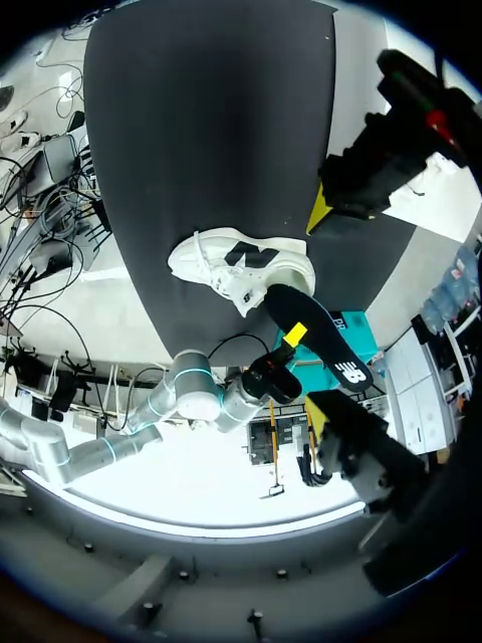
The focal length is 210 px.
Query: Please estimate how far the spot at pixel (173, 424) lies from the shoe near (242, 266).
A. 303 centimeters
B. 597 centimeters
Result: A
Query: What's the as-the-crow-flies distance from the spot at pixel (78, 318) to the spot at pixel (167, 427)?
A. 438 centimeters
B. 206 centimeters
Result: B
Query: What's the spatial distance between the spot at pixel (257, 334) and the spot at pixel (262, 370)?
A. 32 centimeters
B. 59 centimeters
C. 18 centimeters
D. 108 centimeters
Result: A
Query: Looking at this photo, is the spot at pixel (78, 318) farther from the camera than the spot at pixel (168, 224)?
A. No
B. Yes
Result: B
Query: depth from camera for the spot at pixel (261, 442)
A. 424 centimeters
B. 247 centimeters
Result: B
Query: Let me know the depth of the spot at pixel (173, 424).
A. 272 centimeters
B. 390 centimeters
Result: A
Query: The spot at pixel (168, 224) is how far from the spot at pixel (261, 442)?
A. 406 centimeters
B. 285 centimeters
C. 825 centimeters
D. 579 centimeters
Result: B
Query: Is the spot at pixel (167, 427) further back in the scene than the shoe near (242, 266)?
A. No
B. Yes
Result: B
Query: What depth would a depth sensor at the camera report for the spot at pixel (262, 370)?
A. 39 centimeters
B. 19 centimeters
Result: A
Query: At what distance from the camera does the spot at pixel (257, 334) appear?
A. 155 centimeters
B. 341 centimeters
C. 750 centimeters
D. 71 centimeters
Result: D
